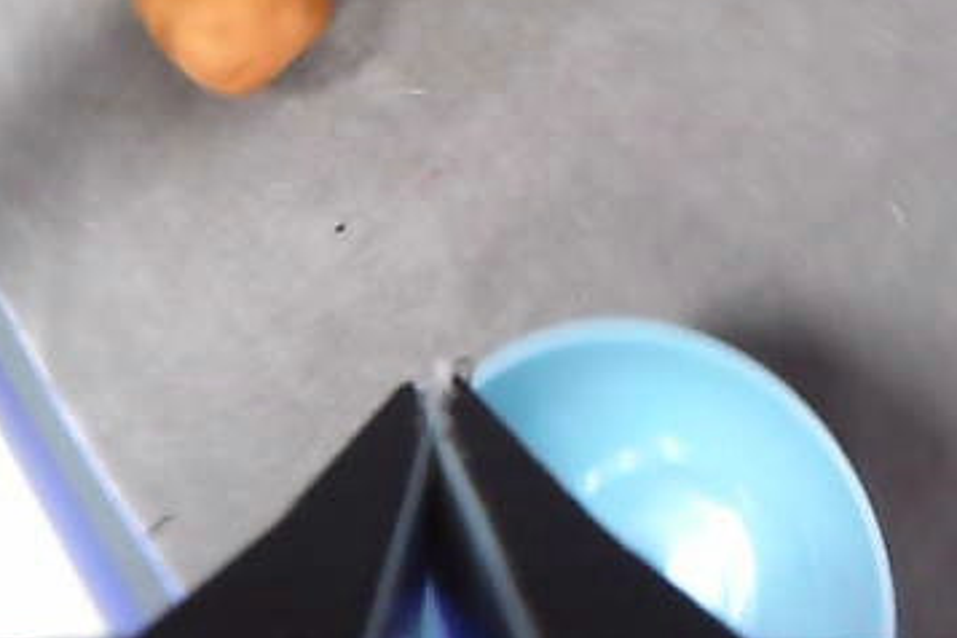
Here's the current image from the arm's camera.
need to line up on the blue bowl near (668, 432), how much each way
Right by 5.9cm, down by 10.1cm
Would the hand remain short of the blue bowl following a 30cm forward move along its axis? Answer yes or no.
No
